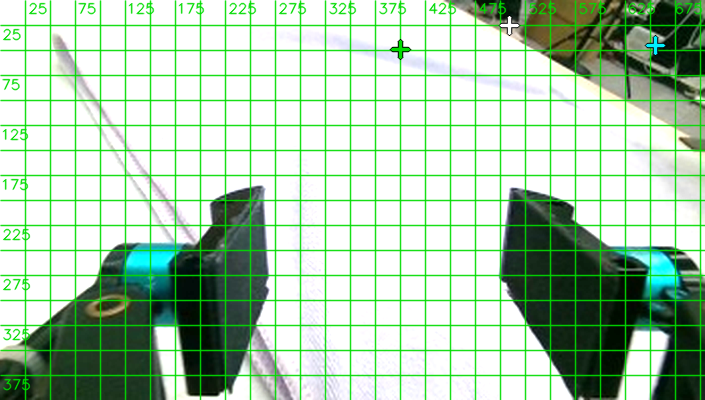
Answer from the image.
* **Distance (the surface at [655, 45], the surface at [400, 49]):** 125 inches
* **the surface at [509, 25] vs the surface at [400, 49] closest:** the surface at [400, 49]
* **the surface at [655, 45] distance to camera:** 110 inches
